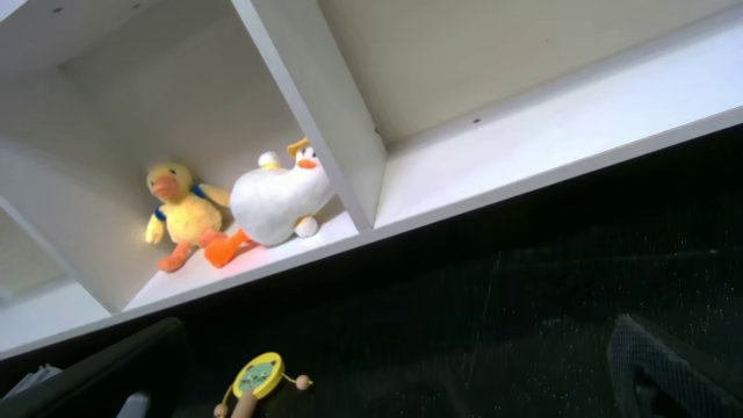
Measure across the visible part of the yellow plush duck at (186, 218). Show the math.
Actual span ≈ 11.5 cm
Edges: (185, 261), (188, 170)
Apparent span = √((188 - 185)² + (261 - 170)²) = 91 px
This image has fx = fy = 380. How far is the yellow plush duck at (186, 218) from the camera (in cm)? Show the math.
Depth = focal length × actual span / apparent span = 380 × 11.5 / 91 = 48.0 cm
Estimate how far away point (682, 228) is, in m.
0.29
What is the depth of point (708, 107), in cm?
25.6
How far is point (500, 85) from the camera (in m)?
0.44
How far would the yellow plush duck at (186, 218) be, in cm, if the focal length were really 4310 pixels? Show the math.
Depth = focal length × actual span / apparent span = 4310 × 11.5 / 91 = 544.7 cm
